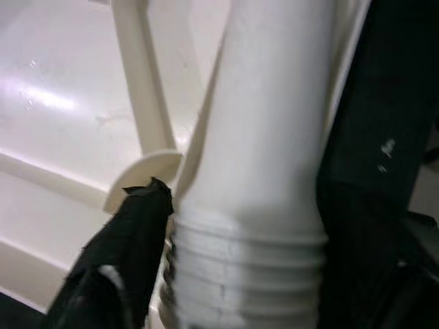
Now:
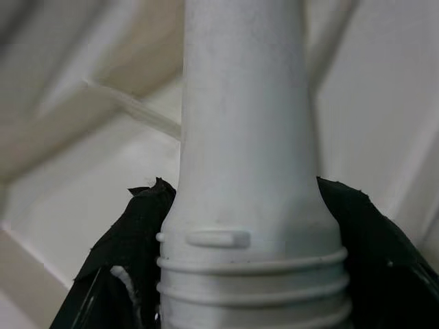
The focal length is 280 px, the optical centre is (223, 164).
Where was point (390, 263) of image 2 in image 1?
on the gripper
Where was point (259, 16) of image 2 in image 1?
out of view
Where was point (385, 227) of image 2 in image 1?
on the gripper
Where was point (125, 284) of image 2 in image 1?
on the gripper
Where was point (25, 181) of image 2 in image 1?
out of view
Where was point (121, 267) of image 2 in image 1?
on the gripper
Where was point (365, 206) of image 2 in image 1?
on the gripper
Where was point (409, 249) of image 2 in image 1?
on the gripper
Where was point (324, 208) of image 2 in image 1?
on the gripper
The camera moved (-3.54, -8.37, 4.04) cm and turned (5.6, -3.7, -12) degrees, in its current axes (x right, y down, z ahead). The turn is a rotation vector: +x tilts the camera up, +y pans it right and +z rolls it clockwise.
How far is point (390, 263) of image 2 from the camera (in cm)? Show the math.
In image 1: it moves with the camera, so can't triangulate
Estimated depth ≈ 5.8 cm
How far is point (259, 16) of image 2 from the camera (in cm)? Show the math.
In image 1: out of view, so can't triangulate
Estimated depth ≈ 7.4 cm
